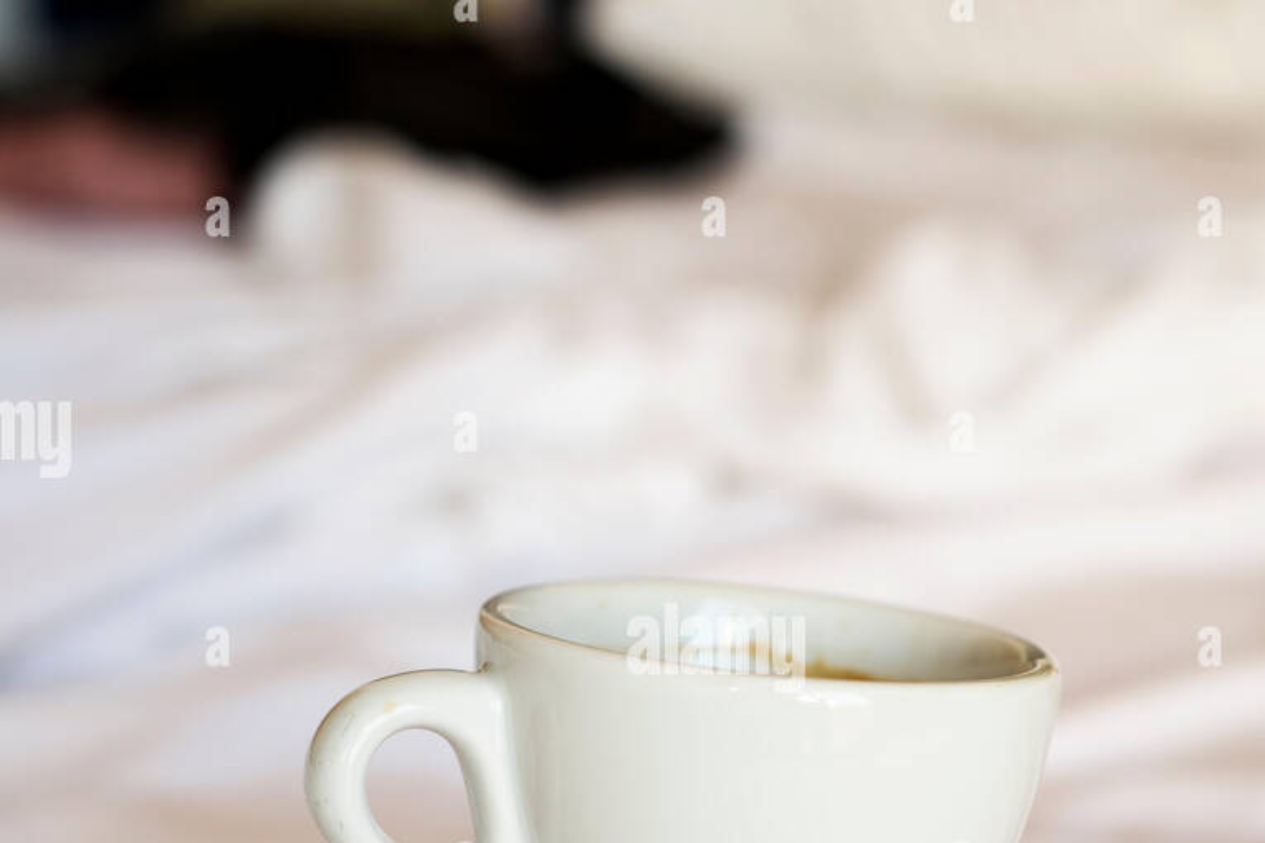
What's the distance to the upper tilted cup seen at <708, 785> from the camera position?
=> 435 millimeters.
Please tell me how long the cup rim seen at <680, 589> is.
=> 91 millimeters.
